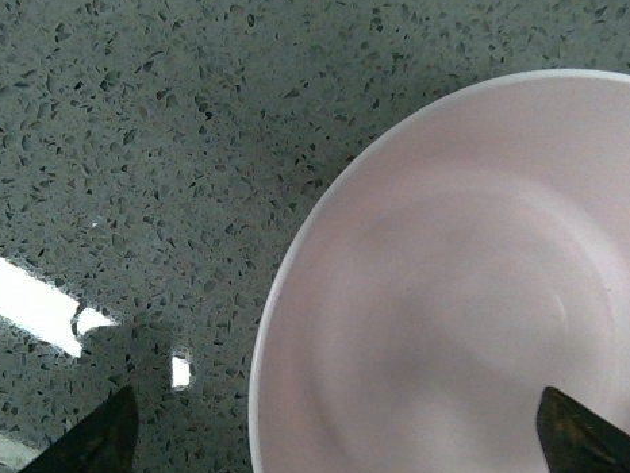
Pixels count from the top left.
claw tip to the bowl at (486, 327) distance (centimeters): 5.7
